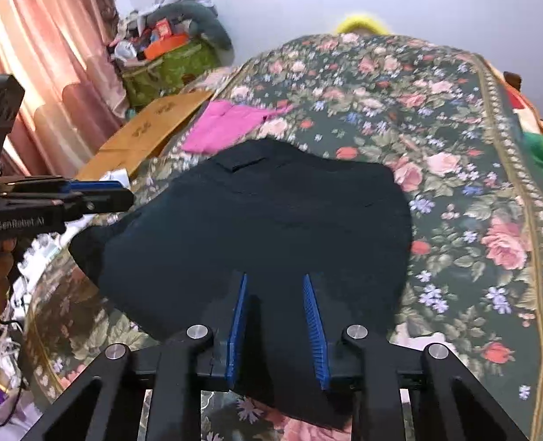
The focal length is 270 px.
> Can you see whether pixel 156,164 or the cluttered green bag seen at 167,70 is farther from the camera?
cluttered green bag seen at 167,70
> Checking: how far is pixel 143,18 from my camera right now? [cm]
127.1
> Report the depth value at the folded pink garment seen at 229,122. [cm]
56.9
